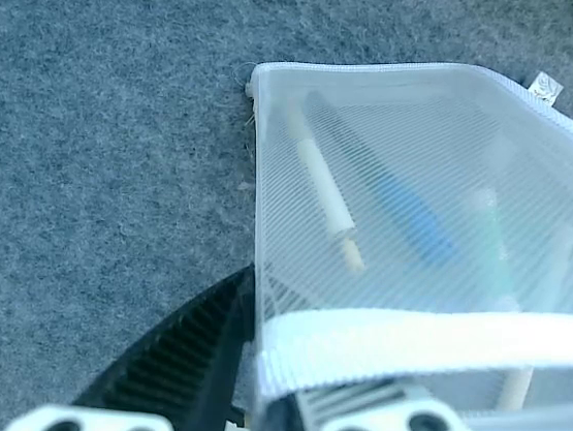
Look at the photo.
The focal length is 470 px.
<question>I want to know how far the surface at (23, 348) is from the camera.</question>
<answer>approx. 28.0 centimeters</answer>
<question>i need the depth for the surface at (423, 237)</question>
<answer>approx. 24.9 centimeters</answer>
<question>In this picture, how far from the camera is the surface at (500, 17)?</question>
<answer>approx. 25.5 centimeters</answer>
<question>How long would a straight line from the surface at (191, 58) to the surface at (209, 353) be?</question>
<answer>approx. 20.7 centimeters</answer>
